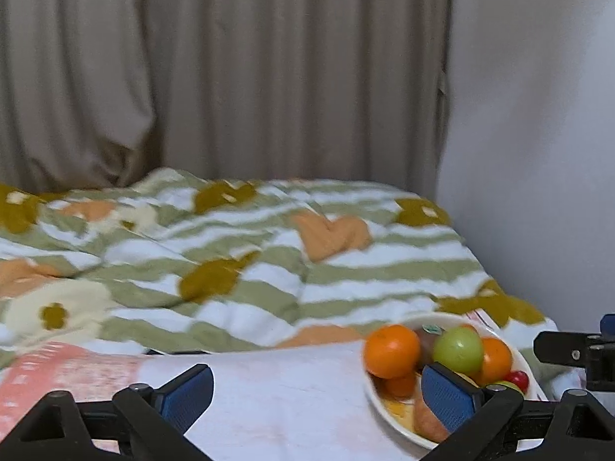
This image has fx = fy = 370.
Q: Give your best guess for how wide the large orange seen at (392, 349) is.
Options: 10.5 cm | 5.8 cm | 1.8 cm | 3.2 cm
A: 5.8 cm
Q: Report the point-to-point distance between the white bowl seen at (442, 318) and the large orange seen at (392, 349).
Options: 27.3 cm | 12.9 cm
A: 12.9 cm
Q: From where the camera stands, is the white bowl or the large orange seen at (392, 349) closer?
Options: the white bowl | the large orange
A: the large orange
